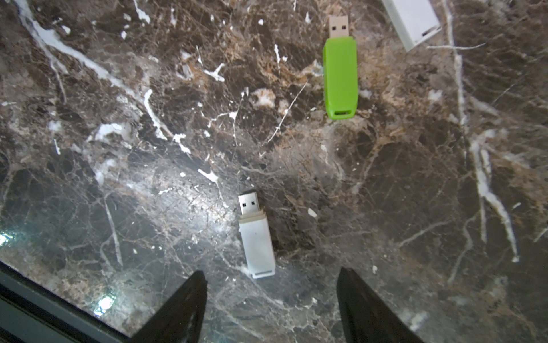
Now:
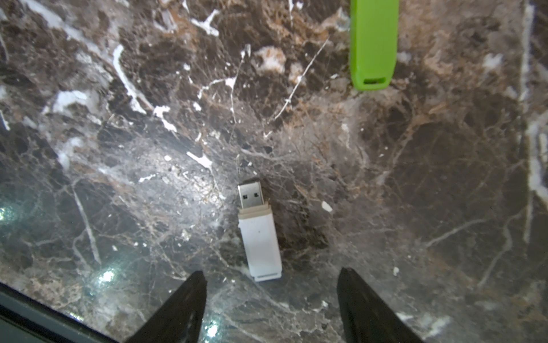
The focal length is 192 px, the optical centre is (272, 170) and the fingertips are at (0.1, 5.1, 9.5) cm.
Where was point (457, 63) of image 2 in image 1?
[408, 97]
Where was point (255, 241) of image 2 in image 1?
[252, 242]
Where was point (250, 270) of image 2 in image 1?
[248, 269]
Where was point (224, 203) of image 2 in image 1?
[227, 210]
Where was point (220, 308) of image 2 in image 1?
[223, 305]
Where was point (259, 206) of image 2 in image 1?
[256, 212]
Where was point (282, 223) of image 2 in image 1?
[276, 227]
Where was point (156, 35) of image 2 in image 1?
[177, 82]
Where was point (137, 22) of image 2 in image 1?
[163, 73]
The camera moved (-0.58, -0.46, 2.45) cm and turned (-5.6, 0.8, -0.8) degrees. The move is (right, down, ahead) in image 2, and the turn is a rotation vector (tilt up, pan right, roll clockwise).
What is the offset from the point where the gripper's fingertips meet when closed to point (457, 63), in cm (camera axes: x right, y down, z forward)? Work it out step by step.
Match in image 1: (408, 97)
Lens distortion: small
Corrected for the turn = (408, 97) rotated by (5.6, -0.8, 0.8) degrees = (411, 77)
Disparity in x = 411 - 457 = -46 px
Pixels from centre = 411 - 272 = 139 px
Depth = (focal length * move right - pixels from centre * move ahead) / disparity = (192 * (-0.58) - 139 * 2.45) / (-46) = (-111.36 - 340.55) / (-46) = -451.91 / (-46) = 9.8 cm
Right of the camera: about 9.5 cm
Down from the camera: about -5.1 cm
From the fingertips = (right, down, depth) - fingertips = (9.5, -5.1, 9.8) - (0.1, 5.1, 9.5) = (9.4, -10.2, 0.3) cm
Would the fingertips close on that exact spot? no
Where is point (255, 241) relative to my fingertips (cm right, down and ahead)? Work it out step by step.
Match in image 1: (252, 242)
Lens distortion: small
Corrected for the turn = (252, 242) rotated by (5.6, -0.8, 0.8) degrees = (249, 221)
Disparity in y = 221 - 241 = -20 px
Pixels from centre = 221 - 170 = 51 px
Depth = (focal length * move down - pixels from centre * move ahead) / disparity = (192 * (-0.46) - 51 * 2.45) / (-20) = (-88.32 - 124.95) / (-20) = -213.27 / (-20) = 10.7 cm
Right of the camera: about -1.0 cm
Down from the camera: about 3.7 cm
From the fingertips = (right, down, depth) - fingertips = (-1.0, 3.7, 10.7) - (0.1, 5.1, 9.5) = (-1.1, -1.4, 1.2) cm
Would the fingertips close on that exact spot? no
